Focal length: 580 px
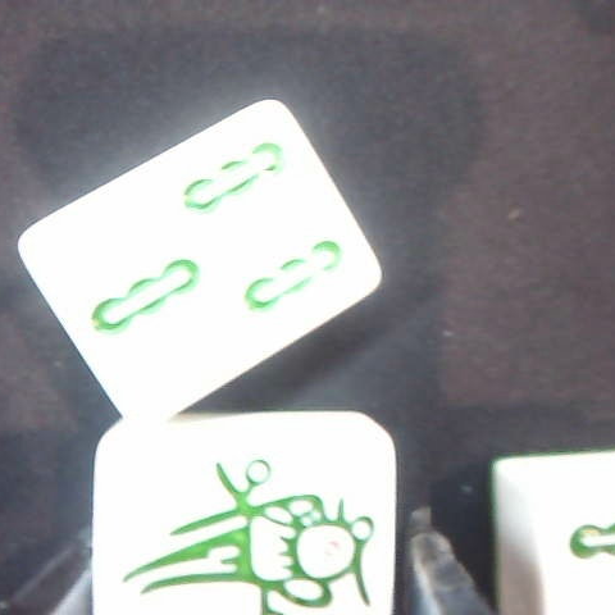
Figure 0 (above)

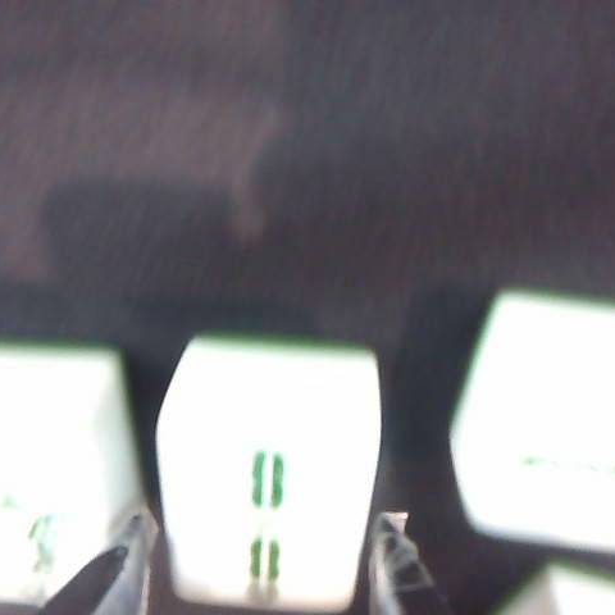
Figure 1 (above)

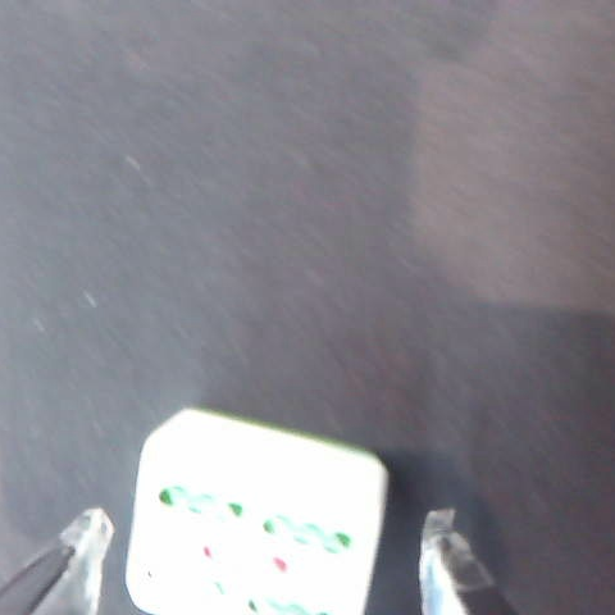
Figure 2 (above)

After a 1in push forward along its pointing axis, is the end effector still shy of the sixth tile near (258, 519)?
Nope.
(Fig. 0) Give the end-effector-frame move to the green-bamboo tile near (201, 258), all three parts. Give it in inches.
0.3in to the left, 1.8in up, 0.5in forward.
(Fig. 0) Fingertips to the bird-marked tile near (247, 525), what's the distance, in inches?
Roughly 0.5in.
